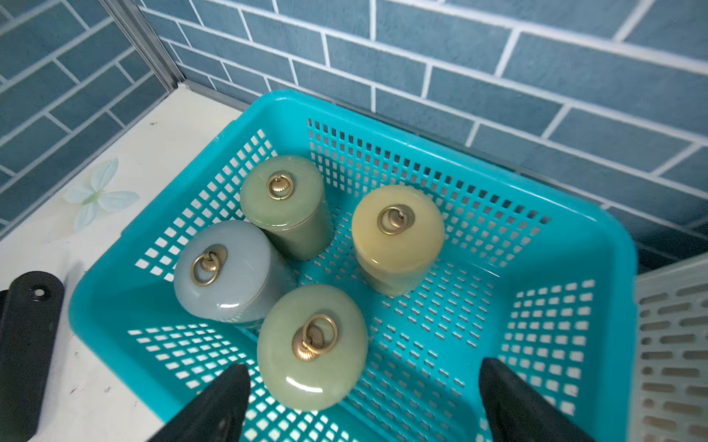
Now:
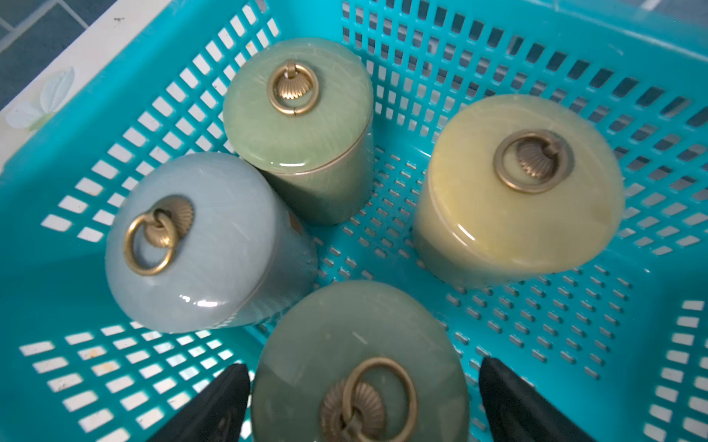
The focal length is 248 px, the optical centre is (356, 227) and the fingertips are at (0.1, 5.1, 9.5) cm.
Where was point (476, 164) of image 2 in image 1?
[369, 223]
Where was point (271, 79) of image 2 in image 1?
[268, 181]
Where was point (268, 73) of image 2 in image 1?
[266, 178]
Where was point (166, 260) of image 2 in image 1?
[213, 278]
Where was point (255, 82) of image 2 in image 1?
[259, 182]
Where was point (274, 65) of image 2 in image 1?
[269, 173]
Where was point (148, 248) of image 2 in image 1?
[202, 272]
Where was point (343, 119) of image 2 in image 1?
[306, 200]
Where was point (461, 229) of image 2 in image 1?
[369, 257]
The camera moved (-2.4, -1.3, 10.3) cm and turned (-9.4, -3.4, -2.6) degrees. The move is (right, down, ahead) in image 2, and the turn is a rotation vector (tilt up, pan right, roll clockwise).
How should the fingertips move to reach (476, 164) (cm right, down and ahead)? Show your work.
In image 1: (369, 223)
Lens distortion: small
With the camera's turn undone = (369, 223) rotated by (9.4, 3.4, 2.6) degrees = (385, 183)
Shift in x = 385 - 476 = -91 px
Pixels from centre = 385 - 356 = 29 px
Depth = (focal length * move right - pixels from centre * move ahead) / shift = (248 * (-2.4) - 29 * 10.3) / (-91) = (-595.2 - 298.7) / (-91) = -893.9 / (-91) = 9.8 cm
Right of the camera ~ 4.7 cm
Down from the camera ~ -2.3 cm
Offset = (right, down, depth) - fingertips = (4.7, -2.3, 9.8) - (0.1, 5.1, 9.5) = (4.6, -7.4, 0.3) cm
Is that point where the fingertips would close? no
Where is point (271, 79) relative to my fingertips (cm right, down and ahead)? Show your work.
In image 1: (268, 181)
Lens distortion: small
With the camera's turn undone = (268, 181) rotated by (9.4, 3.4, 2.6) degrees = (284, 135)
Shift in y = 135 - 79 = 56 px
Pixels from centre = 135 - 227 = -92 px
Depth = (focal length * move down - pixels from centre * move ahead) / shift = (248 * (-1.3) - (-92) * 10.3) / 56 = (-322.4 - (-947.6)) / 56 = 625.2 / 56 = 11.2 cm
Right of the camera ~ -3.9 cm
Down from the camera ~ -6.3 cm
Offset = (right, down, depth) - fingertips = (-3.9, -6.3, 11.2) - (0.1, 5.1, 9.5) = (-4.0, -11.4, 1.7) cm
Is that point where the fingertips would close? no
